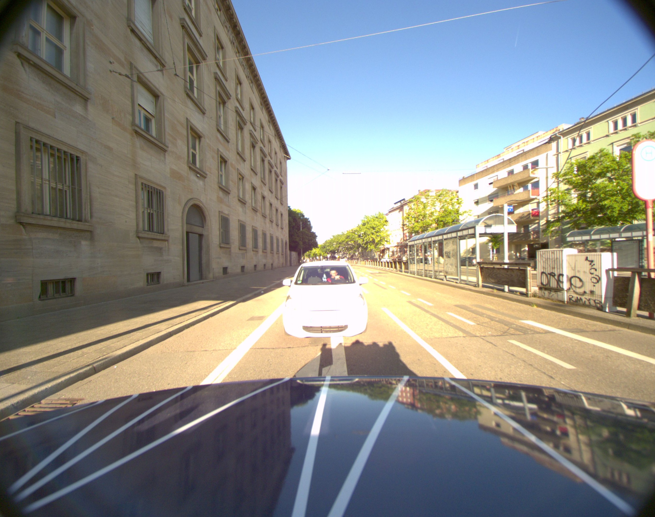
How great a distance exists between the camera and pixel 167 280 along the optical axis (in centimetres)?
1056

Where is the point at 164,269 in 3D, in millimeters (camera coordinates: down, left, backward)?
(487, 7330, -10391)

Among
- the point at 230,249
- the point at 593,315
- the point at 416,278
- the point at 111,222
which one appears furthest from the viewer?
the point at 230,249

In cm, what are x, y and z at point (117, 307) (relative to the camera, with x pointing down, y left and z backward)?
(159, 681, -749)

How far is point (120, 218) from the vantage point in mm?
8277

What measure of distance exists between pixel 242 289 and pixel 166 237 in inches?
166

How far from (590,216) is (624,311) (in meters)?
24.3

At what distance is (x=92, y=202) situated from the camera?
24.0 feet

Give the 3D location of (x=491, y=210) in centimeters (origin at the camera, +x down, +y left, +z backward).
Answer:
(-760, -2625, -3679)

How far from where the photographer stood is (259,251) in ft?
78.9

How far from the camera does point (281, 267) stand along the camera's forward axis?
115 feet

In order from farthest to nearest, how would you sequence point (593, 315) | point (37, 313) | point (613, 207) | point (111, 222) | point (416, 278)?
point (613, 207) → point (416, 278) → point (111, 222) → point (37, 313) → point (593, 315)

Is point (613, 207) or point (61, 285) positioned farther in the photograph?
point (613, 207)

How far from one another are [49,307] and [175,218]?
599cm

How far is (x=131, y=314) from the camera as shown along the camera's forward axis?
6.71m

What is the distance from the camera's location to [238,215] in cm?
1876

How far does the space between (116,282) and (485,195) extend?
46.1 m

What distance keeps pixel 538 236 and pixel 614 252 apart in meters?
18.7

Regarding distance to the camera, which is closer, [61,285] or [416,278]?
[61,285]

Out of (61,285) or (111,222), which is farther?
(111,222)

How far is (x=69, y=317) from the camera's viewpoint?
619 centimetres

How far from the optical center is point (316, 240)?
70.6 meters

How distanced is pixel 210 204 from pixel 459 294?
14545 mm
